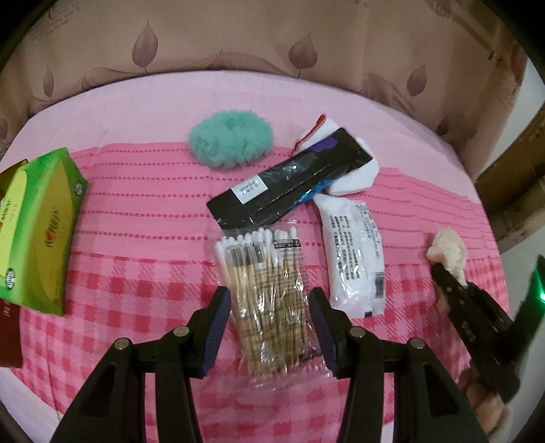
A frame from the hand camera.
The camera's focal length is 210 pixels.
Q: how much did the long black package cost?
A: I can't tell its price from the photo.
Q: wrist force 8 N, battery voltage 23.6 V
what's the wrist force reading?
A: The wrist force reads 8 N.
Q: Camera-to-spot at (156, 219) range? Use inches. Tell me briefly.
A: About 6.1 inches from the camera.
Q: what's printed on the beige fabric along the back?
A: dark leaf shapes
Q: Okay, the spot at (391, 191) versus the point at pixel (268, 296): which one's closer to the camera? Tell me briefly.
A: The point at pixel (268, 296) sits closer.
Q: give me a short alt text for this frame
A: Several small packets and a crumpled teal item lie on a patterned pinkish-red cloth in front of a gripper.
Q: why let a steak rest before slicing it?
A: Resting helps the meat hold on to its juices when you cut it.
